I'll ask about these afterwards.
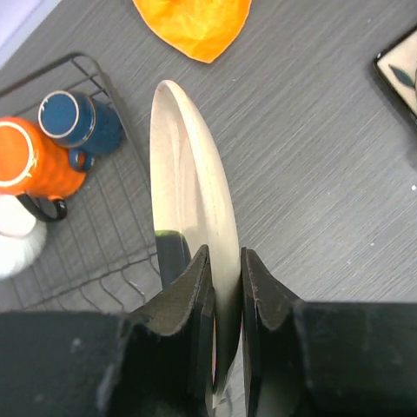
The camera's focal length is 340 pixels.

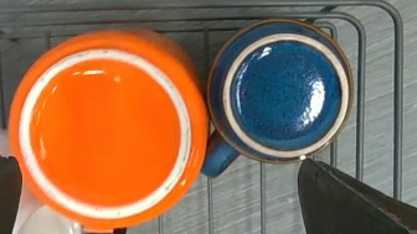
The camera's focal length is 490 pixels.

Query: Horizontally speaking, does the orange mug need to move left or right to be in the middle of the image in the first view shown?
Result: right
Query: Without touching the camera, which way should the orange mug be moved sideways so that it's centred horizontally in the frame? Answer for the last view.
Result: right
